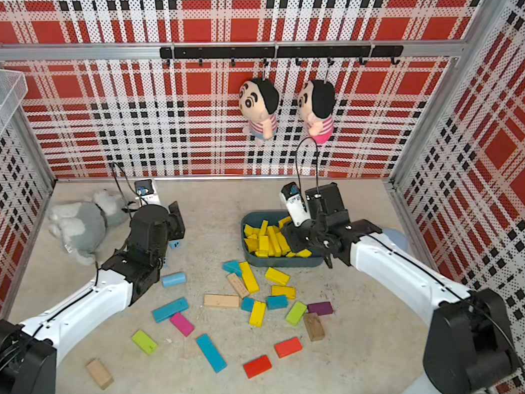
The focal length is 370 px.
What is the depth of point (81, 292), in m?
0.548
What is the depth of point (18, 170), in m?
1.096
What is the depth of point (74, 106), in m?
1.065
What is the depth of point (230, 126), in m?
1.139
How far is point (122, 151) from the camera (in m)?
1.203
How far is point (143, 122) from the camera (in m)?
1.120
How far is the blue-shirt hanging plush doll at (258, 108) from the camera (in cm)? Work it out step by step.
True size ≈ 16.3 cm
Edge pixels: (258, 77), (258, 139)
Size in the image = 139 - 77 = 62 px
Depth = focal length · true size / size in the image = 370 · 16.3 / 62 = 97.3 cm
